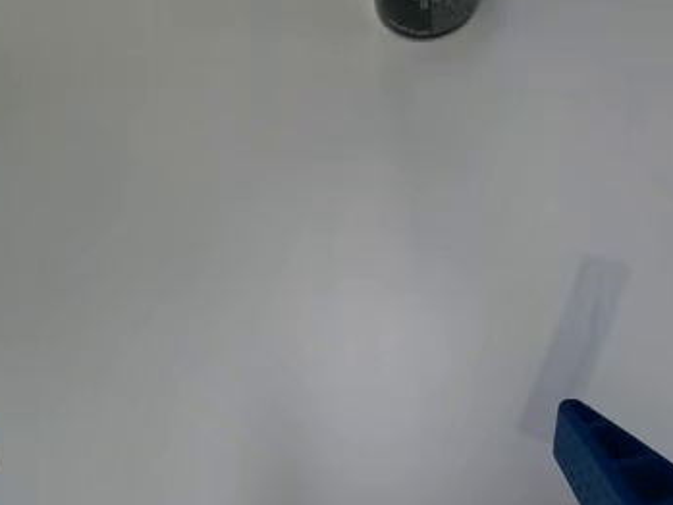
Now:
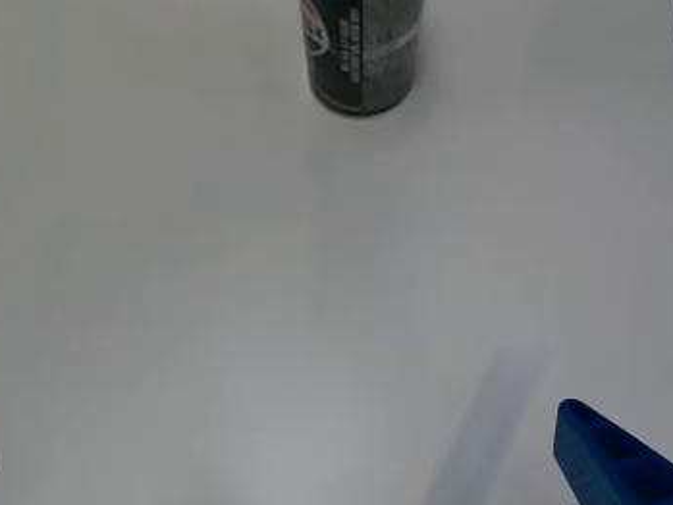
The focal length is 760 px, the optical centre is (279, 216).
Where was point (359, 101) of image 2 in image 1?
[428, 25]
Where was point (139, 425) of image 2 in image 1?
[258, 356]
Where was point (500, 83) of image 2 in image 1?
out of view
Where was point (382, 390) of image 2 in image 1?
[479, 304]
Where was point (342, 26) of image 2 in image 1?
out of view
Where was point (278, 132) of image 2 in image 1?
[351, 64]
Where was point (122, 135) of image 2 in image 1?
[202, 85]
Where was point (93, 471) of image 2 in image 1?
[223, 400]
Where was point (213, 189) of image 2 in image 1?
[295, 129]
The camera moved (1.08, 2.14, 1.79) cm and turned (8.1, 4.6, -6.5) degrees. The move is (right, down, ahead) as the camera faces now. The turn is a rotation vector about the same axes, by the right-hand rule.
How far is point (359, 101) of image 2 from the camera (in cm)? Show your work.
Match in image 1: (428, 25)
Lens distortion: small
Without the rotation = (428, 25) rotated by (-8.1, -4.6, 6.5) degrees = (377, 151)
Disparity in y = 151 - 101 = 50 px
Pixels from centre = 151 - 216 = -65 px
Depth = (focal length × move down - pixels from centre × move ahead) / disparity = (760 × 2.14 - (-65) × 1.79) / 50 = (1626.4 - (-116.35)) / 50 = 1742.75 / 50 = 34.9 cm
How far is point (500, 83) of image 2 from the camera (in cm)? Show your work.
Match in image 1: out of view, so can't triangulate
Estimated depth ≈ 36.7 cm
